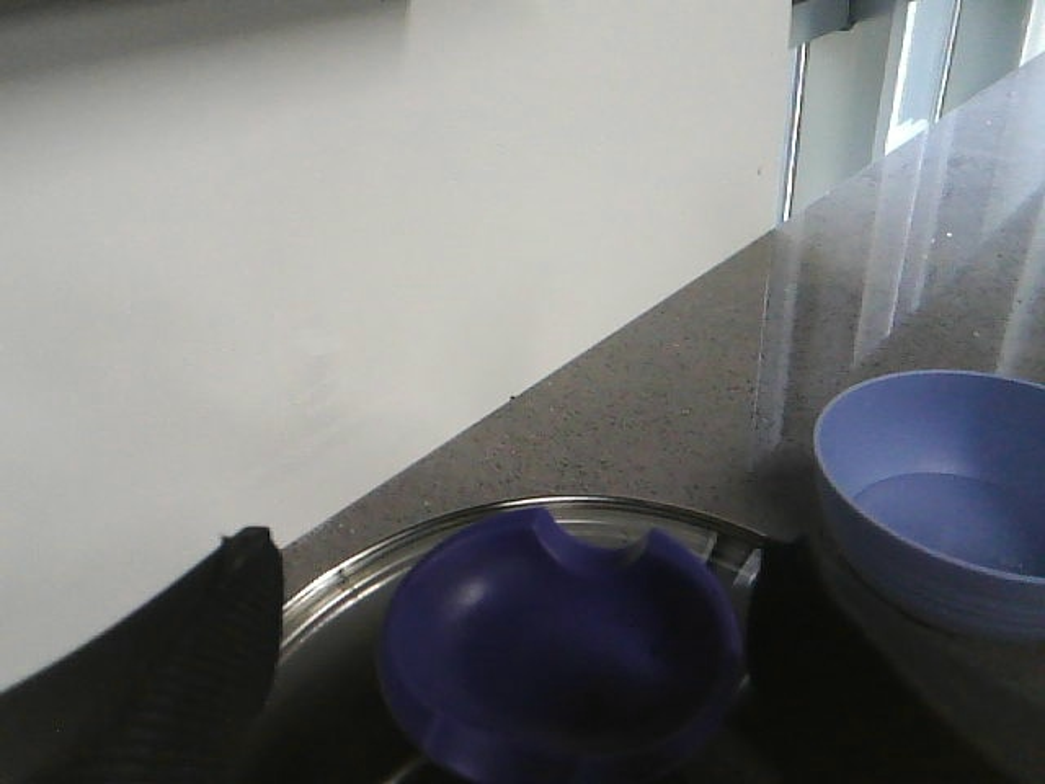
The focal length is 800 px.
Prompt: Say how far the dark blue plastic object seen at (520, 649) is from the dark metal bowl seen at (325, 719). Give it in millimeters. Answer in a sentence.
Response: My estimate is 77 mm.

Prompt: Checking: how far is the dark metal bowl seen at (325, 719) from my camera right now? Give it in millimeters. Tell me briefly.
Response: Depth: 192 mm.

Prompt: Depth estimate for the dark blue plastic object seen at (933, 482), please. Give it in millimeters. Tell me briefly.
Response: 425 mm or so.

